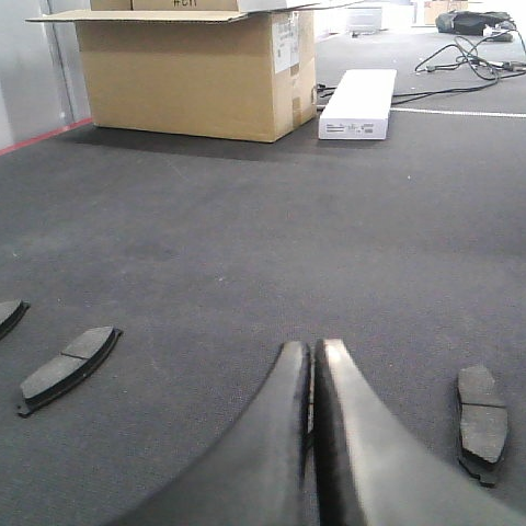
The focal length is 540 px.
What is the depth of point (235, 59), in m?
1.05
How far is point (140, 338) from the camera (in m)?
0.52
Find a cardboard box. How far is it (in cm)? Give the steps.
Pixel: (213, 73)
Edge pixels: (85, 74), (315, 77)
Apparent size = sqrt((315 - 85)^2 + (77 - 74)^2) = 230 px
Actual size: about 50.4 cm
Depth = focal length * actual size / apparent size = 540 * 50.4 / 230 = 118.3 cm
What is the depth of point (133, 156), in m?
1.05
